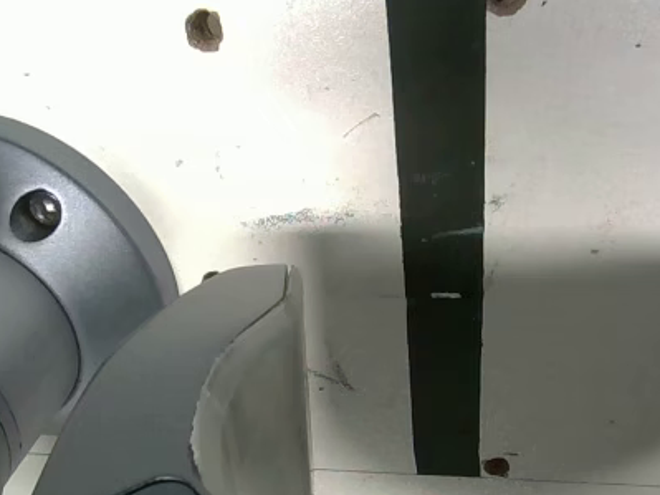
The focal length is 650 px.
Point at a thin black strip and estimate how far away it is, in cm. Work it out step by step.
Position in the image: (442, 197)
Edges: (401, 206), (483, 206)
Size in the image = 483 - 401 = 82 px
True size ≈ 2.0 cm
Distance from the camera = focal length · true size / size in the image = 650 · 2.0 / 82 = 15.9 cm
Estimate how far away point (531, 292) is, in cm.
16.6
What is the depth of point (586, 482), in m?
0.200
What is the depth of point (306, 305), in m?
0.181
